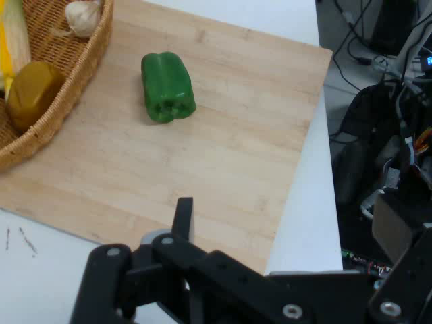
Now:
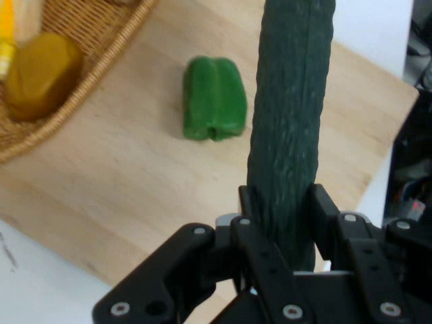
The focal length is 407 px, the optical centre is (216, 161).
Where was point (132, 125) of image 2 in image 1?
[111, 123]
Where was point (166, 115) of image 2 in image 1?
[136, 110]
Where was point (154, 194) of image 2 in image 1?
[137, 169]
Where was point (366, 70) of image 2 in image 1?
[287, 45]
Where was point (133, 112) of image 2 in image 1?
[111, 113]
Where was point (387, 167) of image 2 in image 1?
[323, 113]
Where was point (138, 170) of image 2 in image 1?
[121, 155]
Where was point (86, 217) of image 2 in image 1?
[85, 198]
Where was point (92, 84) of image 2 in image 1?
[70, 87]
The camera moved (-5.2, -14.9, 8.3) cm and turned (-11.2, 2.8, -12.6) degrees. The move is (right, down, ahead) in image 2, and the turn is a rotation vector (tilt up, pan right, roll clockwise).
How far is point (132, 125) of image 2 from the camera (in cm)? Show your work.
Same point in image 1: (111, 123)
Lens distortion: small
Corrected for the turn = (111, 123) rotated by (11.2, -2.8, 12.6) degrees = (105, 14)
Shift in y = 14 - 125 = -111 px
Pixels from centre = 14 - 161 = -147 px
Depth = (focal length · move down - pixels from centre · move ahead) / shift = (407 · (-14.9) - (-147) · 8.3) / (-111) = (-6064.3 - (-1220.1)) / (-111) = -4844.2 / (-111) = 43.6 cm
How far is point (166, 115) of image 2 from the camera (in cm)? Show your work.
Same point in image 1: (136, 110)
Lens distortion: small
Corrected for the turn = (136, 110) rotated by (11.2, -2.8, 12.6) degrees = (134, 6)
Shift in y = 6 - 115 = -109 px
Pixels from centre = 6 - 161 = -155 px
Depth = (focal length · move down - pixels from centre · move ahead) / shift = (407 · (-14.9) - (-155) · 8.3) / (-109) = (-6064.3 - (-1286.5)) / (-109) = -4777.8 / (-109) = 43.8 cm
